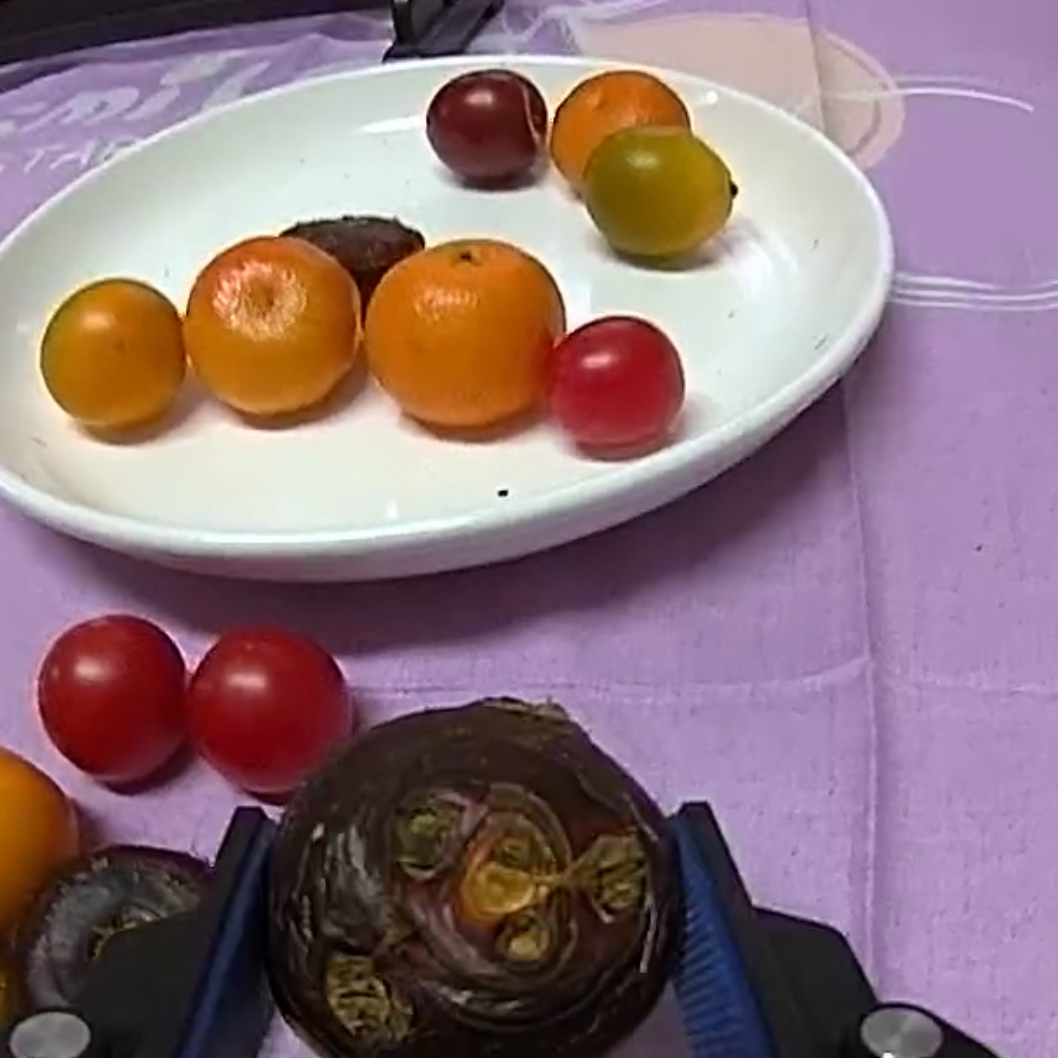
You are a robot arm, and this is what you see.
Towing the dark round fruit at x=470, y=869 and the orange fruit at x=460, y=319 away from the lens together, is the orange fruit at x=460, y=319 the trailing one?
no
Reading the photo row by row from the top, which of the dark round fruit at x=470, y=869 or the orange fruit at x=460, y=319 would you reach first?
the orange fruit
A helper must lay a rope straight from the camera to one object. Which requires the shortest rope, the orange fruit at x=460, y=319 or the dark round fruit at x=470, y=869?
the dark round fruit
